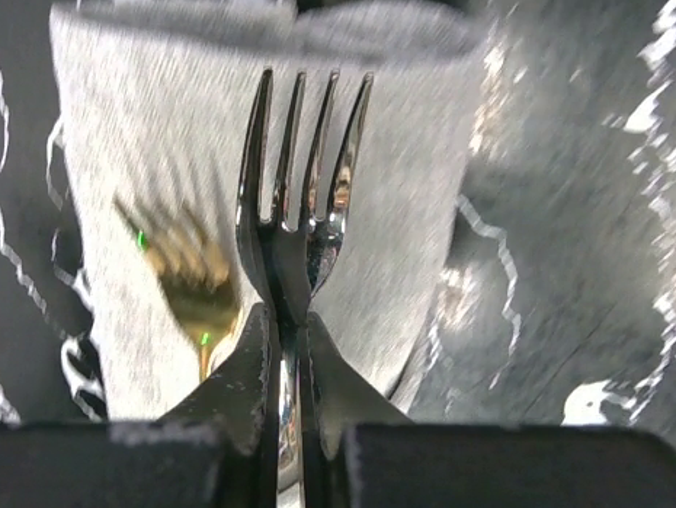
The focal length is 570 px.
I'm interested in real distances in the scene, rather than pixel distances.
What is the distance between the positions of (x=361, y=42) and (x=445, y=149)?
3.1 cm

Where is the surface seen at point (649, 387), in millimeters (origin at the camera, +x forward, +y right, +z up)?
(172, 91, -39)

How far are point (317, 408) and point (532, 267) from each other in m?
0.10

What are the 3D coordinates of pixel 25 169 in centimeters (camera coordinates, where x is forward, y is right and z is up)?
(16.4, -9.4, 2.5)

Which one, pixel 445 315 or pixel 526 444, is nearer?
pixel 526 444

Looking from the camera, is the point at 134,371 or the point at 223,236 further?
the point at 134,371

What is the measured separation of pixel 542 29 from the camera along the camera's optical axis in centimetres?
13.6

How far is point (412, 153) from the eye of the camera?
125 mm

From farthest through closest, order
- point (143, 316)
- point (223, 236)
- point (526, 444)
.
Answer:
point (143, 316), point (223, 236), point (526, 444)

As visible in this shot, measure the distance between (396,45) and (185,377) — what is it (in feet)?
0.37

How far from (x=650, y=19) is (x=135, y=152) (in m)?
0.12

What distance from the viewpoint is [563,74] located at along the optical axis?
0.456 feet

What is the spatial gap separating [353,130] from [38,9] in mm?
95

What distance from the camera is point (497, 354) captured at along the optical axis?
0.17 meters

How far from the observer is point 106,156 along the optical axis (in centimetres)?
13.7

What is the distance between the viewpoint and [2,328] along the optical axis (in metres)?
0.19

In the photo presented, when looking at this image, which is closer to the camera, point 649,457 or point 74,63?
point 649,457

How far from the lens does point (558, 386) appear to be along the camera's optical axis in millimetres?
175

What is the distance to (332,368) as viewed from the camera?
0.335 feet

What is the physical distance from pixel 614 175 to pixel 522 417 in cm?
7.9

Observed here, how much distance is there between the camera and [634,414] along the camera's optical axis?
0.18 metres

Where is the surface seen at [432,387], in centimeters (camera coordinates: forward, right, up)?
(18.0, 2.9, -4.2)

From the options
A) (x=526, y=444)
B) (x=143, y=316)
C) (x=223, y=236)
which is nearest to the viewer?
(x=526, y=444)
